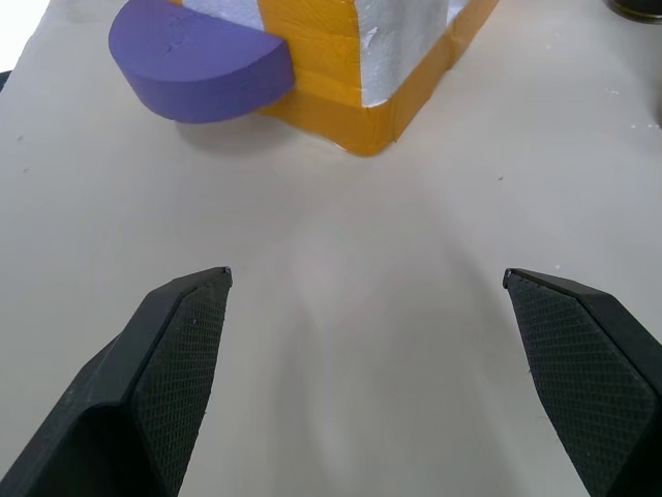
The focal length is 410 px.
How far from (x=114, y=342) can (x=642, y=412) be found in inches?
3.16

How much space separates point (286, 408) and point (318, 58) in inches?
5.78

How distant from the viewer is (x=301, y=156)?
219 mm

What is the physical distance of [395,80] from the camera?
0.615 feet

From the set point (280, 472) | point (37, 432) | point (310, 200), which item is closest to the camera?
point (37, 432)

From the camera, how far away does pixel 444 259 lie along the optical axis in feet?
0.57

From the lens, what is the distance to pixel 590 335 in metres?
0.07

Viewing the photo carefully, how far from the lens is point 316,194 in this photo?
0.672ft

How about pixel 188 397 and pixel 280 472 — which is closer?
pixel 188 397

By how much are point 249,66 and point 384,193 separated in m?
0.08

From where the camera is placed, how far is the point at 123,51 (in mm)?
194

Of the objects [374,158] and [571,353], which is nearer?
[571,353]

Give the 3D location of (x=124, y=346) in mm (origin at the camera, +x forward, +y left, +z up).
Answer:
(64, 32, -15)

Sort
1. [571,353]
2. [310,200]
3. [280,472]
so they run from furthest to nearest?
[310,200], [280,472], [571,353]

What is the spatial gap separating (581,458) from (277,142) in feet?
0.64

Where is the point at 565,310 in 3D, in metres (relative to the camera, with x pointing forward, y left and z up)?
(0.077, -0.045, -0.011)

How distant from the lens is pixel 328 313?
169mm

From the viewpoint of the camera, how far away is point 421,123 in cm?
22.1

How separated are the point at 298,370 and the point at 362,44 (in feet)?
0.43

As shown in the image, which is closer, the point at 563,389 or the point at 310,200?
the point at 563,389

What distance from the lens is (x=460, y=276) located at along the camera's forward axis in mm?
168

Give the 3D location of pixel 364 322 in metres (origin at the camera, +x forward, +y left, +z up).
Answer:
(0.165, -0.014, -0.029)

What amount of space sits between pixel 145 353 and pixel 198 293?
2.0 centimetres
